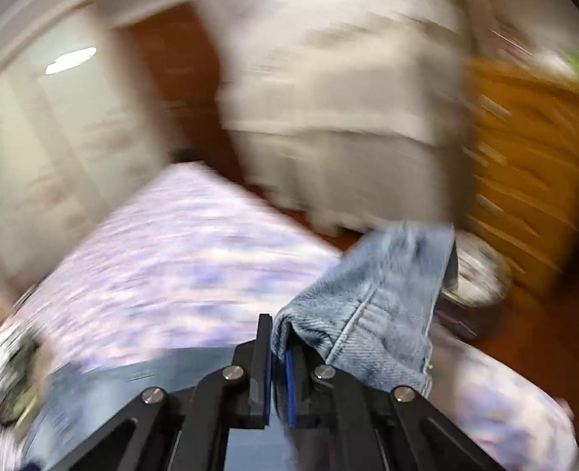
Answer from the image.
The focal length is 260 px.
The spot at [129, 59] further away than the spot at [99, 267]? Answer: yes
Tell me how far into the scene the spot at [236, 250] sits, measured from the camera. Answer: Looks like 0.45 metres.
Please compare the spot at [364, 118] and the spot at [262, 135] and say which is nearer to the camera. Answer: The spot at [364, 118] sits closer.
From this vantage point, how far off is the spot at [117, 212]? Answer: Depth: 1.25 metres.
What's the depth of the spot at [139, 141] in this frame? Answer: About 1.70 metres.
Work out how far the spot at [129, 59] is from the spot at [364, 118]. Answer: 1.94 metres or so.
